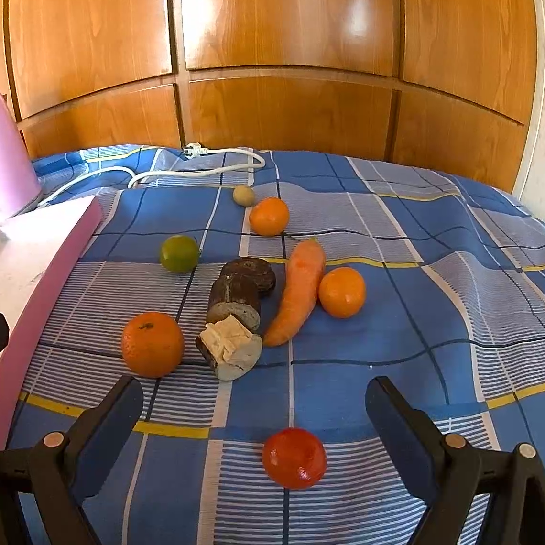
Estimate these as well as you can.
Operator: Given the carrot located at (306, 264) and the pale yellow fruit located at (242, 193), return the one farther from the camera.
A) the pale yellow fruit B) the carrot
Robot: A
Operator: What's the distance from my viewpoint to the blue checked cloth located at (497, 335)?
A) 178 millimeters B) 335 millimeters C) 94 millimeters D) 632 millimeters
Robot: A
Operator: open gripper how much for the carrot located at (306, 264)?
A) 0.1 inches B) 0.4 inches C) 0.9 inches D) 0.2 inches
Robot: C
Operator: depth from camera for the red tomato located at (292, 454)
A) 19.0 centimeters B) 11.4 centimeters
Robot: B
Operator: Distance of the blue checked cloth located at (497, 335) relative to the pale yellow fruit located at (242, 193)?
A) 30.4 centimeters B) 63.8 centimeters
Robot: A
